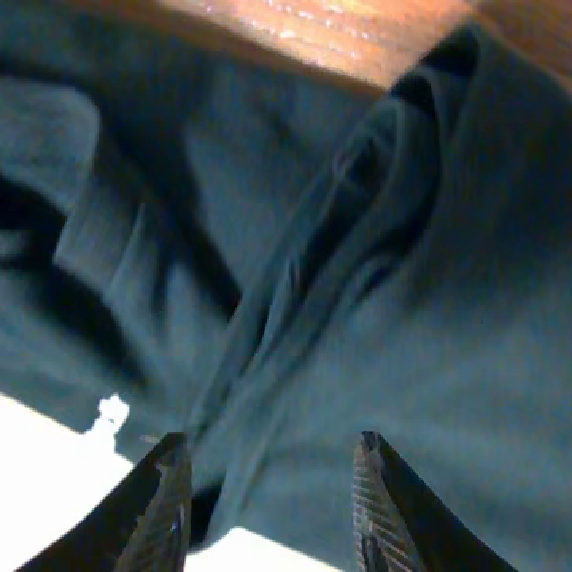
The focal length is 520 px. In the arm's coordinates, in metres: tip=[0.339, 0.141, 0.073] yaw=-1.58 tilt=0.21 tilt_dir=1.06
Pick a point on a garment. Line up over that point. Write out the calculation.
Garment: pixel (191, 235)
Spot straight below the gripper: (317, 317)
Offset right in the picture ≈ -0.043 m
Offset up in the picture ≈ 0.024 m
Picture right, in the arm's axes = (cos(yaw), sin(yaw)) = (cos(-1.58), sin(-1.58)) = (-0.009, -1.000)
Picture up, in the arm's axes = (-sin(yaw), cos(yaw)) = (1.000, -0.009)
Move = offset right * picture right + offset up * picture up = -0.043 * (-0.009, -1.000) + 0.024 * (1.000, -0.009) = (0.024, 0.043) m
New position = tip + move = (0.339, 0.141) + (0.024, 0.043) = (0.363, 0.184) m
Length of the move = sqrt(0.024^2 + 0.043^2) = 0.049 m
Lined up to begin with (within 0.02 m)? 0.049 >= 0.02, so no
